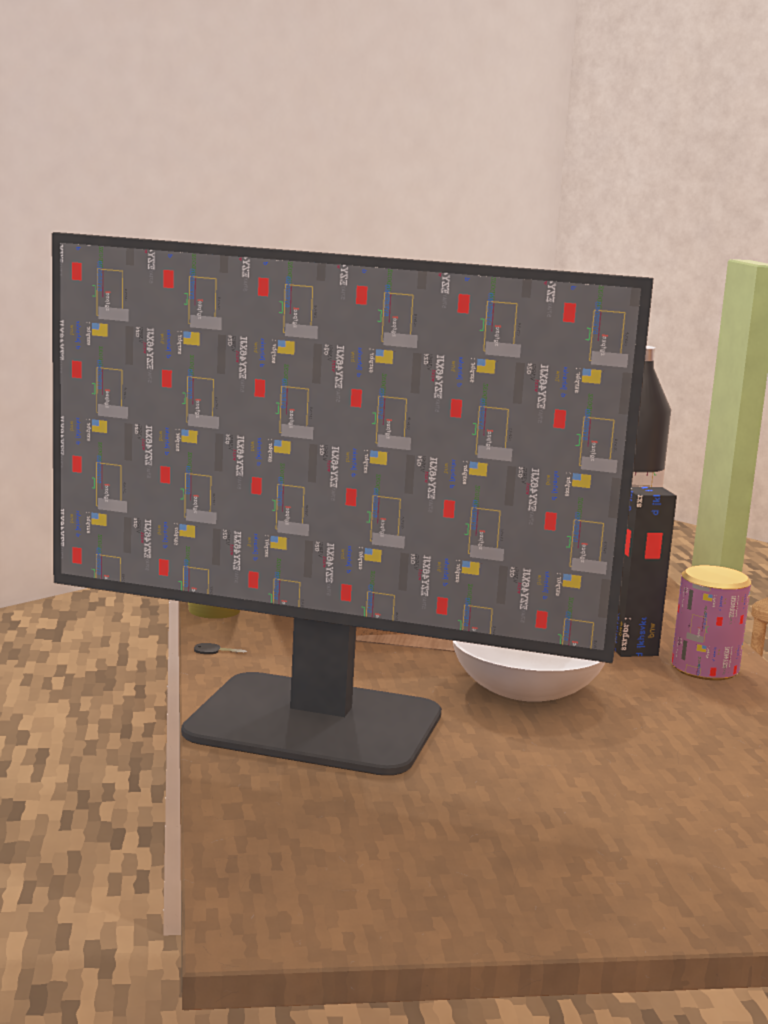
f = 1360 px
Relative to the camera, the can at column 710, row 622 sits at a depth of 1.45 m.
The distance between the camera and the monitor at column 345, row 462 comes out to 1.22 m.
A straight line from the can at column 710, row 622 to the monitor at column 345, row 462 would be 0.48 m long.
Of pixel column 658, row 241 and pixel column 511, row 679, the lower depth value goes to pixel column 511, row 679.
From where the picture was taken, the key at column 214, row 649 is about 1.47 m away.
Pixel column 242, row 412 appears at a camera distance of 1.24 m.
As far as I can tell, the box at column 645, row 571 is 1.50 m from the camera.
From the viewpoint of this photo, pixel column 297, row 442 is 1.23 m away.
